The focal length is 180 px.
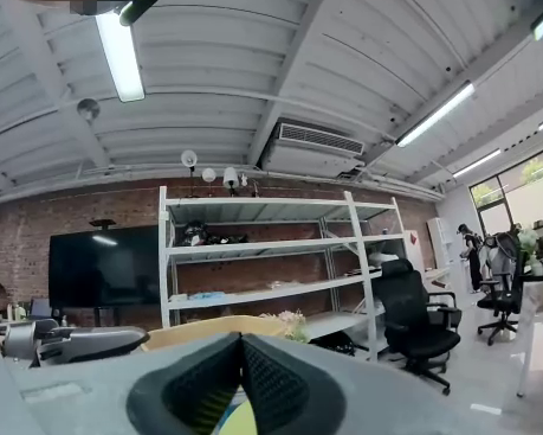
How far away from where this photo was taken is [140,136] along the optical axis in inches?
76.67

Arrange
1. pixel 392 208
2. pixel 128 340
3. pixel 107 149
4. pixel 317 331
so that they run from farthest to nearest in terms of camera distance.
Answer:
pixel 392 208 > pixel 107 149 > pixel 317 331 > pixel 128 340

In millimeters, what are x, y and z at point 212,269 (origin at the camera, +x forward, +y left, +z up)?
(2052, 721, -637)

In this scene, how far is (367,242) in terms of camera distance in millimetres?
2364

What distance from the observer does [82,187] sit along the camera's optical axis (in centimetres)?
177.4

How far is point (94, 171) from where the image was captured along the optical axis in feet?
5.93

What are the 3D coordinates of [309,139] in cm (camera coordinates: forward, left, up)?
(230.1, -50.0, 100.5)

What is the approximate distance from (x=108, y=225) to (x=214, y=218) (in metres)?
1.24

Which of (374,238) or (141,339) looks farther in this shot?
(374,238)

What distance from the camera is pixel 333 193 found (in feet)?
10.79

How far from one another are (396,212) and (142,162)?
4.06 m

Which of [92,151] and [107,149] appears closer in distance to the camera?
[92,151]

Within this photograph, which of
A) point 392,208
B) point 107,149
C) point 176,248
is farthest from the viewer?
point 392,208

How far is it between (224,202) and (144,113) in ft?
4.91

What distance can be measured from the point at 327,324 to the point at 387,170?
3603 mm

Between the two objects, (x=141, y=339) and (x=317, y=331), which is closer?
(x=141, y=339)

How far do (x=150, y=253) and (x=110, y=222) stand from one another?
0.66 m

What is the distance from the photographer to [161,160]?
2471mm

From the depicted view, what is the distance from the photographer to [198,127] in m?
2.14

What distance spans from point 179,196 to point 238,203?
3.555 feet

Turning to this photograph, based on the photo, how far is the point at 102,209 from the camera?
180.0 cm

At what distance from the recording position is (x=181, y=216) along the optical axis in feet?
6.03

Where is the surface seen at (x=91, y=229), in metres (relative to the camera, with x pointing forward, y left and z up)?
(1.656, 2.347, -0.065)
